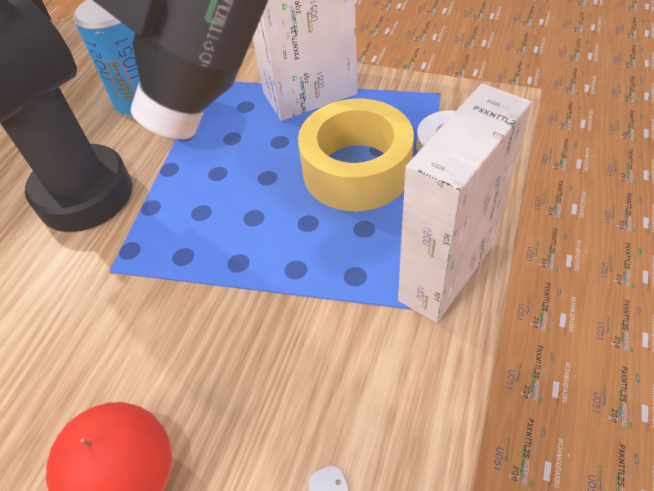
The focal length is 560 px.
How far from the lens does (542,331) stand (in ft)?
4.150

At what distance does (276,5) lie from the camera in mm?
534

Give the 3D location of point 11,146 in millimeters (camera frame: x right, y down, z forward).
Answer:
(-369, -115, 650)

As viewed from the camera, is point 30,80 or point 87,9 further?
point 87,9

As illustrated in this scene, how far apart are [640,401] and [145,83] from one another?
1.236 meters

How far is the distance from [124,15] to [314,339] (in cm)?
31.5

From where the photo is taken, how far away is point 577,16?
2001 mm

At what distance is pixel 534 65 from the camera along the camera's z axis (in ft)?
6.076

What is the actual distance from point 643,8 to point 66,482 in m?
2.331

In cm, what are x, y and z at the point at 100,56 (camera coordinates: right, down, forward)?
(-24.3, -20.3, 59.9)

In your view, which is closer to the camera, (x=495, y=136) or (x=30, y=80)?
(x=495, y=136)

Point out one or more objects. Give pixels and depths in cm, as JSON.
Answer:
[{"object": "bottle", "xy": [191, 61], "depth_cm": 21.9}, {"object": "box", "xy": [458, 198], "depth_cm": 34.4}]

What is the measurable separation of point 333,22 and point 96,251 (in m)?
0.332

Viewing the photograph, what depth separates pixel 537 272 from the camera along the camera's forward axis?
1362 millimetres

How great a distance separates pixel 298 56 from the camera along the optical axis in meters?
0.587

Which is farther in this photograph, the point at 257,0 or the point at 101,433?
the point at 101,433

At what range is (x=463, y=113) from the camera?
380mm

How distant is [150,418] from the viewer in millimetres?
384
